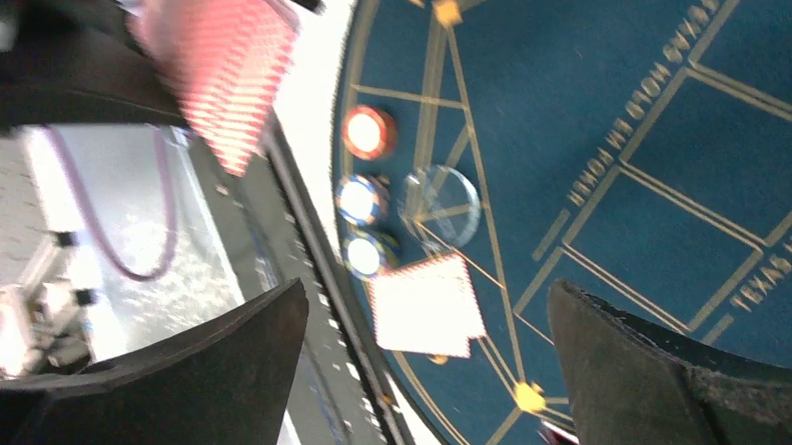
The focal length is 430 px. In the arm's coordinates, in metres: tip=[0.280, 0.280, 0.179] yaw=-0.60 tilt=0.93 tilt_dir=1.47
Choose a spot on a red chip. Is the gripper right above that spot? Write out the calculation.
Red chip: pixel (369, 136)
Going straight down, the gripper lands at: (564, 240)
Offset right in the picture ≈ -0.149 m
Offset up in the picture ≈ 0.078 m
Picture right, in the arm's axes = (cos(yaw), sin(yaw)) = (cos(-0.60), sin(-0.60)) = (0.825, -0.565)
Picture up, in the arm's axes = (-sin(yaw), cos(yaw)) = (0.565, 0.825)
Move = offset right × picture right + offset up × picture up = -0.149 × (0.825, -0.565) + 0.078 × (0.565, 0.825) = (-0.079, 0.149) m
Target = tip + move = (0.280, 0.280) + (-0.079, 0.149) = (0.201, 0.429) m
Length of the move = √((-0.079)² + 0.149²) = 0.169 m
Lined up (within 0.02 m)? 0.169 ≥ 0.02, so no
